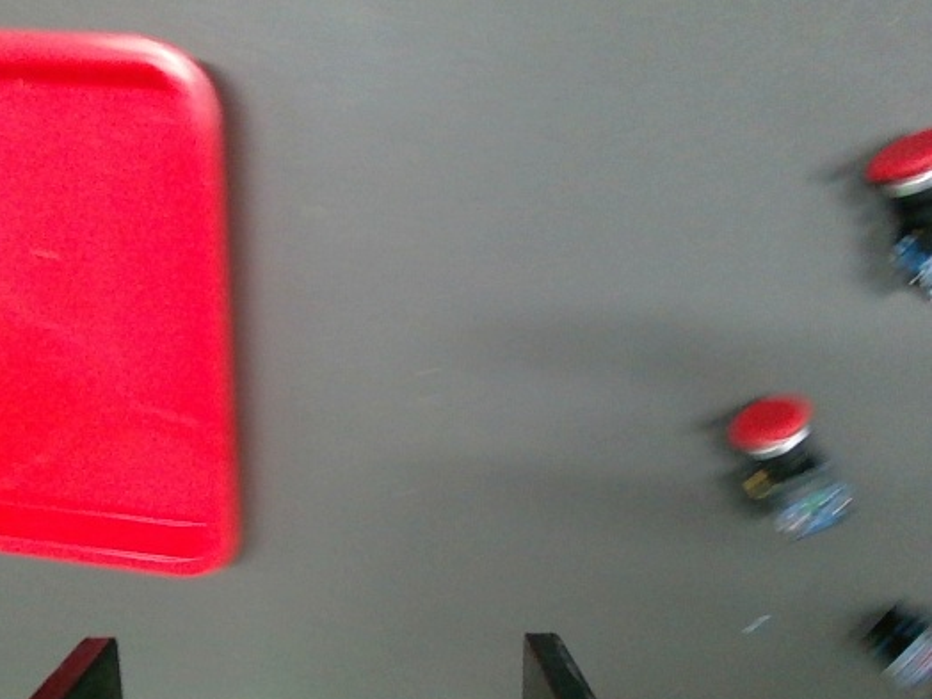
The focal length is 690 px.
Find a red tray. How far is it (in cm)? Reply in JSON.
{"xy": [27, 287], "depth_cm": 44.4}
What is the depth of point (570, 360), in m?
0.411
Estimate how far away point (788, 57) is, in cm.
33.7
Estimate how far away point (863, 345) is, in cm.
38.3
